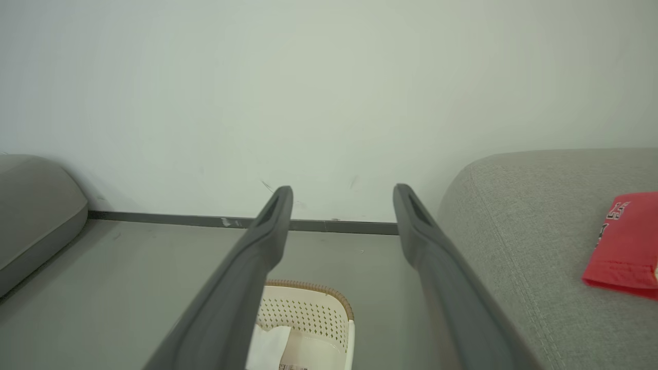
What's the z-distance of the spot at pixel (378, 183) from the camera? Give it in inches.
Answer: Roughly 26.2 inches.
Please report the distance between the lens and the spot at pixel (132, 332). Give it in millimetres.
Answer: Roughly 601 millimetres.
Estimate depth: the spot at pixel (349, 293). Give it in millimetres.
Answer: Roughly 624 millimetres.
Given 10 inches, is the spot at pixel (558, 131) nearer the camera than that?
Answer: No.
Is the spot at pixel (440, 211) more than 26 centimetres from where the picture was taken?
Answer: Yes.
